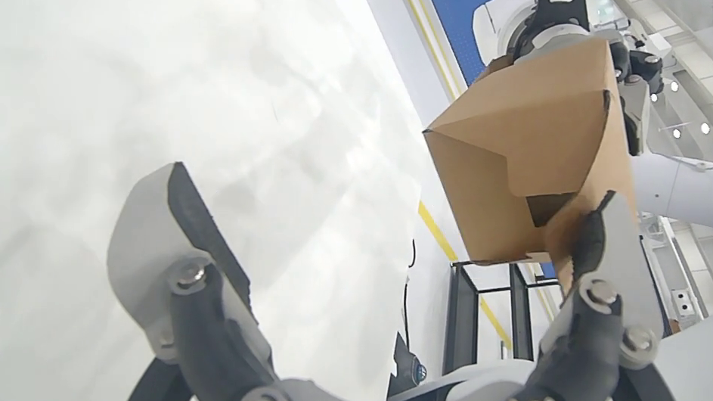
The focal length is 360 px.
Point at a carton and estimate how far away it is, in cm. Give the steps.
Position in the image: (531, 147)
Edges: (445, 192), (627, 153)
Span in pixels = sqrt((627 - 445)**2 + (192 - 153)**2) = 186 px
Real span ~ 7.3 cm
Distance = focal length * real span / span in pixels = 360 * 7.3 / 186 = 14.1 cm
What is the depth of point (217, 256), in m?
0.084
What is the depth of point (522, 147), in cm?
13.6
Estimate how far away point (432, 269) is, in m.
2.135
